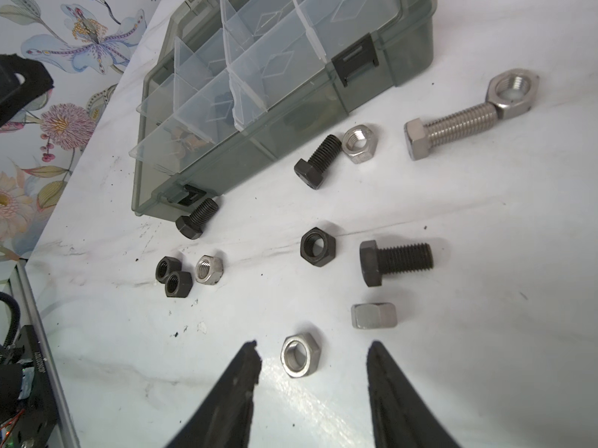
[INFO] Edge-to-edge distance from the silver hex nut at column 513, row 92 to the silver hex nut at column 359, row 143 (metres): 0.068
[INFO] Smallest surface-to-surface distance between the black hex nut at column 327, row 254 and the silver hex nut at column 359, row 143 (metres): 0.055
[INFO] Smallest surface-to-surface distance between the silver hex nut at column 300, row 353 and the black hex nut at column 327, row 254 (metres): 0.042
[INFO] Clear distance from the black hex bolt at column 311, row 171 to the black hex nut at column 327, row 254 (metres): 0.030
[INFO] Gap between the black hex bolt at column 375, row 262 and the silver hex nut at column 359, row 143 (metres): 0.064
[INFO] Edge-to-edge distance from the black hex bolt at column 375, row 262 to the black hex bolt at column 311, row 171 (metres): 0.061
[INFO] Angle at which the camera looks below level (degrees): 55
